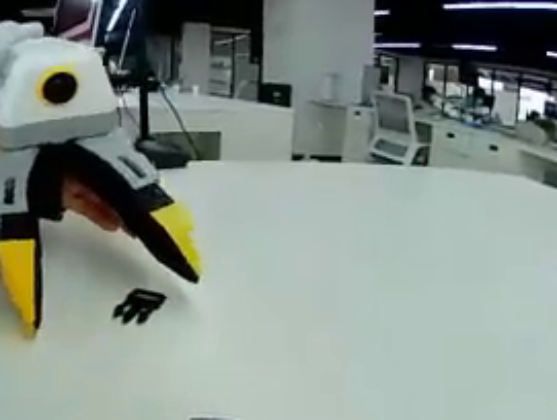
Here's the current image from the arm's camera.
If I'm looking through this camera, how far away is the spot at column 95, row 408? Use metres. 0.15 m
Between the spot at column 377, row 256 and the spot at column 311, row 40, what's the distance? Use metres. 4.76 m
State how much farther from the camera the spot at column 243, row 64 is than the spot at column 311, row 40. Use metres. 0.79 m
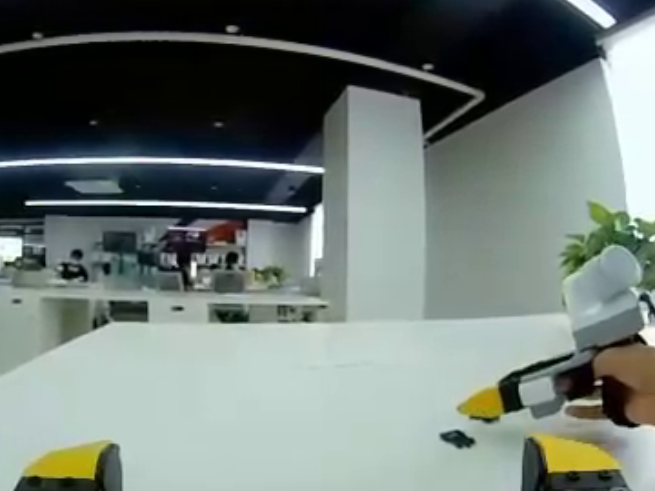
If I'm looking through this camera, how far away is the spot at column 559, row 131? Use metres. 2.54 m
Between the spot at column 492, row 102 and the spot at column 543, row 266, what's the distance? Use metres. 1.66 m
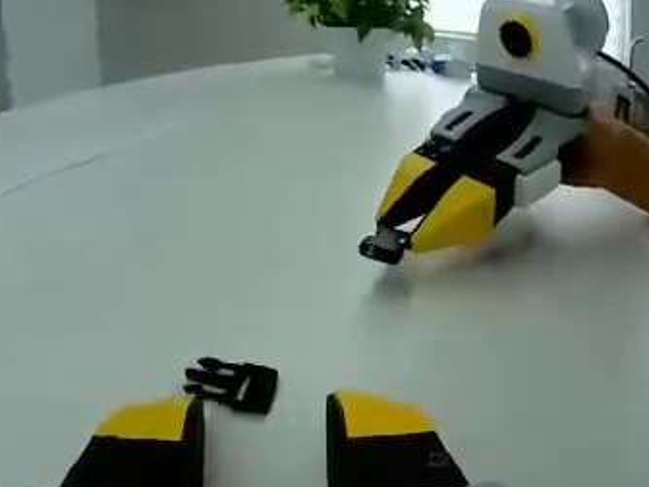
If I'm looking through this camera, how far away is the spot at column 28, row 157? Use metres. 0.34 m
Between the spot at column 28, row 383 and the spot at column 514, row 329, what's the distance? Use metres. 0.20 m
